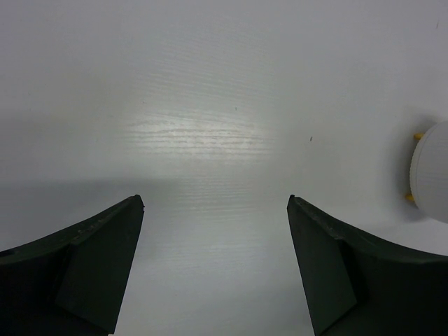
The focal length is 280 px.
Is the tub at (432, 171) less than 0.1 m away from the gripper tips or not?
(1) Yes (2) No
2
